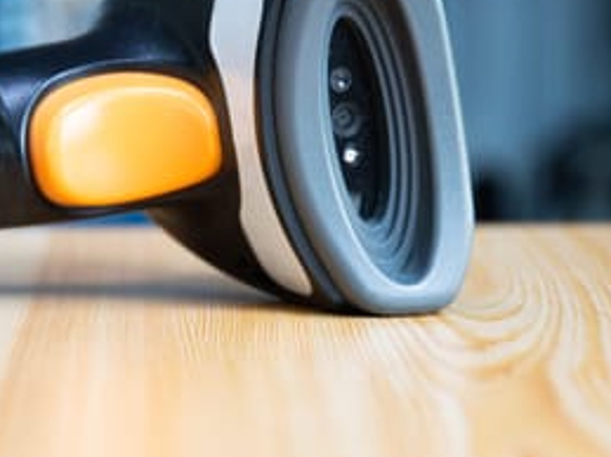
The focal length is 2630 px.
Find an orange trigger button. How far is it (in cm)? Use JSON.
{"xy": [121, 140], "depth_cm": 45.2}
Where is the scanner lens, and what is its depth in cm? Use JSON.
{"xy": [357, 118], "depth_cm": 44.8}
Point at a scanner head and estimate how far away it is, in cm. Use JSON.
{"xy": [317, 109], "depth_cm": 43.2}
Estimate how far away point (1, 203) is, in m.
0.452
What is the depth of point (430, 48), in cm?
44.6
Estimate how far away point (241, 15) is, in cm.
44.0
